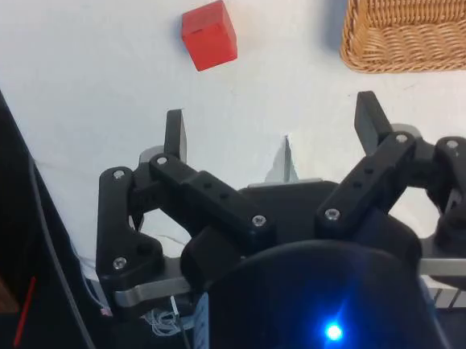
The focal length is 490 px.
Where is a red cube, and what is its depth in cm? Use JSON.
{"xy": [208, 35], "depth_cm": 52.6}
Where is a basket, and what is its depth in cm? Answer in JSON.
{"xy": [402, 34], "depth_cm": 55.4}
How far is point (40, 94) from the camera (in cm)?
65.0
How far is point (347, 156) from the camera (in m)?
0.722
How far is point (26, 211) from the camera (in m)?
1.403
